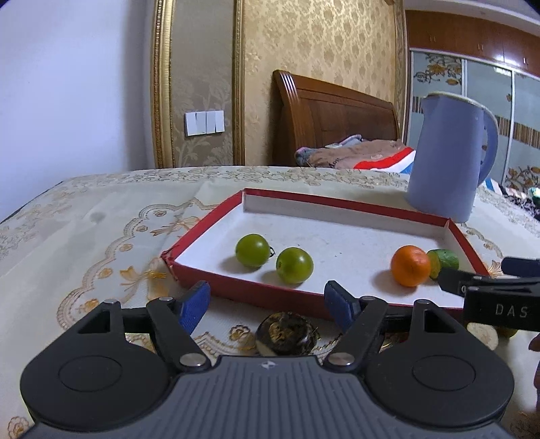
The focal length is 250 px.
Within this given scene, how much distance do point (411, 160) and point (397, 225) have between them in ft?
4.93

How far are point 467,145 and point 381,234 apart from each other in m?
0.25

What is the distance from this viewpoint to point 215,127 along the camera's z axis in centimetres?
94.1

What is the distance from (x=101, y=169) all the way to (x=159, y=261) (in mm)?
734

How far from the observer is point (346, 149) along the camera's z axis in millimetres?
1294

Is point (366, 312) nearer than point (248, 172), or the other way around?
point (366, 312)

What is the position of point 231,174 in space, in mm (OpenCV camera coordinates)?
(-81, -114, 564)

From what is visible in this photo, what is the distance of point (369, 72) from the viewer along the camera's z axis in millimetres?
1784

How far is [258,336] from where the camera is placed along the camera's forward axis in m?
0.16

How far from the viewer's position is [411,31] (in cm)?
233.2

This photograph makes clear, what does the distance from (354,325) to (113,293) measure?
0.23 meters

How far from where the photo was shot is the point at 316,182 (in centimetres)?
52.6

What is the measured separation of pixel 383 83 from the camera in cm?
204.0

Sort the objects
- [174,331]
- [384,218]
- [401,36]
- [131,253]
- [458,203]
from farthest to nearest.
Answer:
[401,36]
[458,203]
[384,218]
[131,253]
[174,331]

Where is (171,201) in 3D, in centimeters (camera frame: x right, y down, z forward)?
(-16.6, -4.0, 41.7)

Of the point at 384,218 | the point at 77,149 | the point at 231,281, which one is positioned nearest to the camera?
the point at 231,281

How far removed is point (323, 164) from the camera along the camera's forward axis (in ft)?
3.53

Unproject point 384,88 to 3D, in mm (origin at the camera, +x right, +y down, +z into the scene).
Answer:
(1182, -1368, 2081)

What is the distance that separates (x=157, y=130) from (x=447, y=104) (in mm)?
833

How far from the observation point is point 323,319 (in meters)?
0.20

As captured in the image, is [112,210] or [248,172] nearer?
[112,210]

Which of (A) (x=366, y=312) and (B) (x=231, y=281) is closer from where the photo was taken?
(A) (x=366, y=312)

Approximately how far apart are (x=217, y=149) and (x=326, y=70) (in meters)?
0.98
